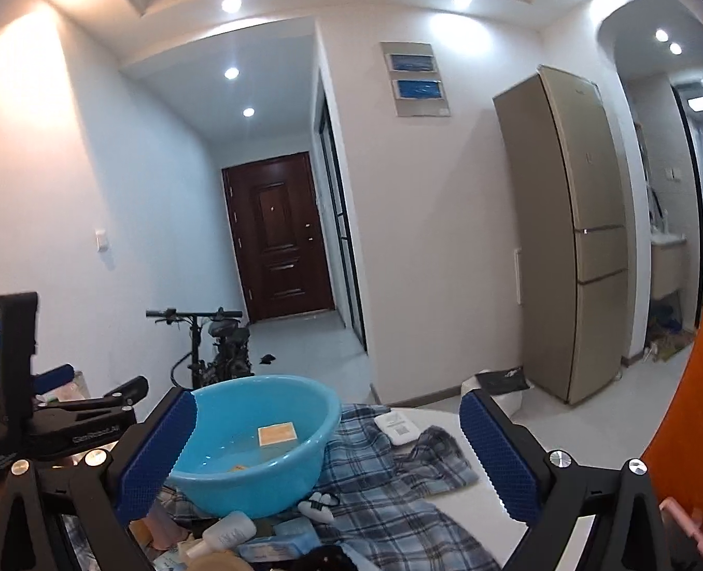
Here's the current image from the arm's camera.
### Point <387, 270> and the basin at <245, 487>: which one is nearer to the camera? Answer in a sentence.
Comparing how far point <387, 270> and the basin at <245, 487> are from the camera, the nearer is the basin at <245, 487>.

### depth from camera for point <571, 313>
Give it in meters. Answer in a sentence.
The camera depth at point <571, 313> is 1.32 metres.

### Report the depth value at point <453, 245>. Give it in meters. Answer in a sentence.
The z-distance from the camera to point <453, 245> is 1.64 metres.

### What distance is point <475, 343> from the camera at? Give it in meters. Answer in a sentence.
The range from the camera to point <475, 343> is 1.75 metres.

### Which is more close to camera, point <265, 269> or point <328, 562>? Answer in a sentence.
Of point <328, 562> and point <265, 269>, the one nearer the lens is point <328, 562>.

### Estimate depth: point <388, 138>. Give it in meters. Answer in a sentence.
Looking through the camera, point <388, 138> is about 1.52 metres away.

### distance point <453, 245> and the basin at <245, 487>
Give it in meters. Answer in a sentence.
A string stretched from point <453, 245> to the basin at <245, 487> would measure 1.57 metres.

